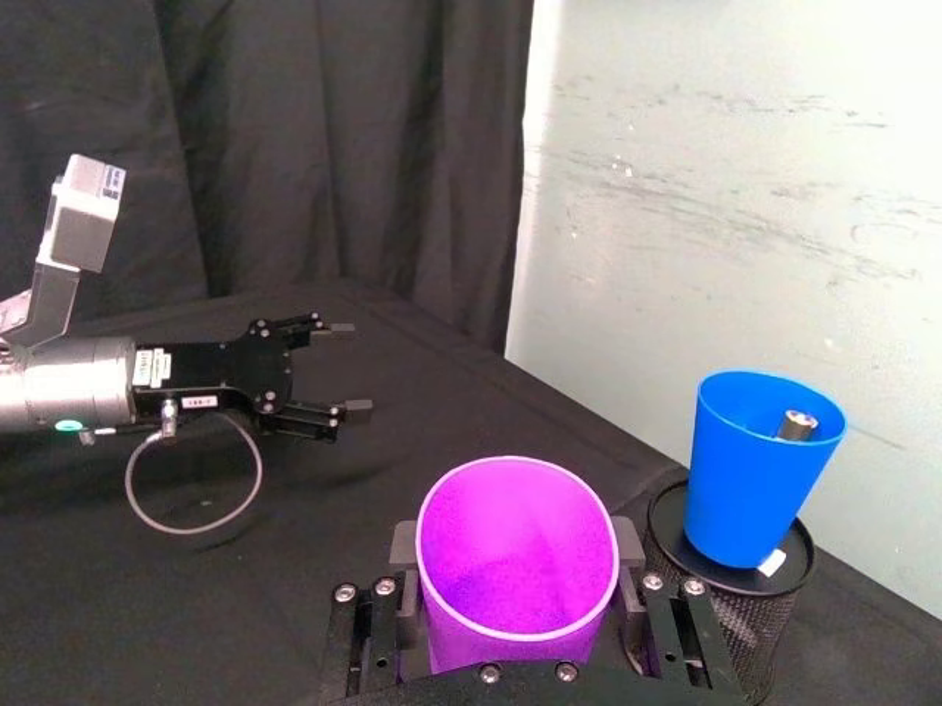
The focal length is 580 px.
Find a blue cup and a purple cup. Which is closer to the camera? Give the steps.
Blue cup: pixel (754, 478), depth: about 24.8 cm
Purple cup: pixel (515, 536), depth: about 17.1 cm
Depths: 17.1 < 24.8
Closer: purple cup
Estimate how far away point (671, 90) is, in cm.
74.5
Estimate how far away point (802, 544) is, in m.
0.30
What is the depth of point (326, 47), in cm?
74.2
